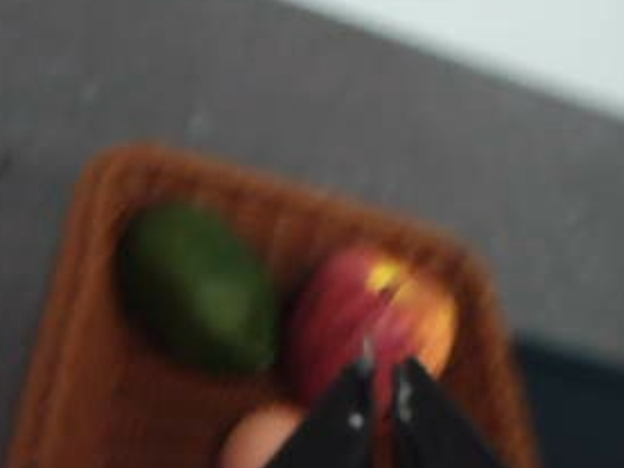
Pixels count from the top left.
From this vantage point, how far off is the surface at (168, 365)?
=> 45.4 cm
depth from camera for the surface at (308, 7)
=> 77.3 cm
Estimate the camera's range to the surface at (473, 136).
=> 72.9 cm
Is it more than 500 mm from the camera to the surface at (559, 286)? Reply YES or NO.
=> YES
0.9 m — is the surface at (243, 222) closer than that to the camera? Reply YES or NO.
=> YES
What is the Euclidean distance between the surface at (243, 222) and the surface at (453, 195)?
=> 22.2 cm
